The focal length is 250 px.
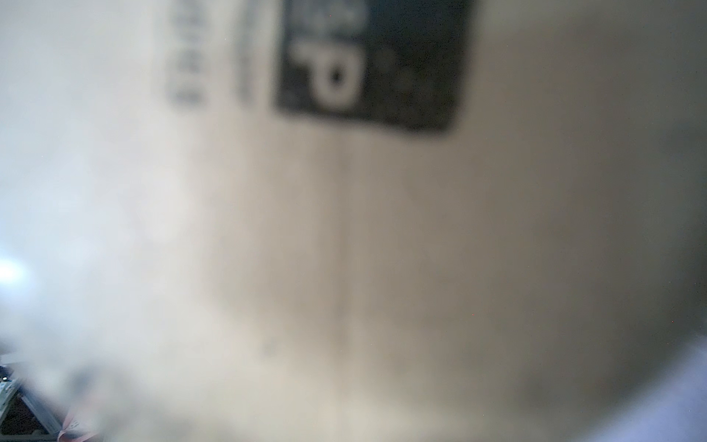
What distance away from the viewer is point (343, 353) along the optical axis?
7.7 cm

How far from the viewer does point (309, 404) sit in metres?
0.081

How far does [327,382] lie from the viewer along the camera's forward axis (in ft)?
0.259

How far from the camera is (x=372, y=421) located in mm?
57
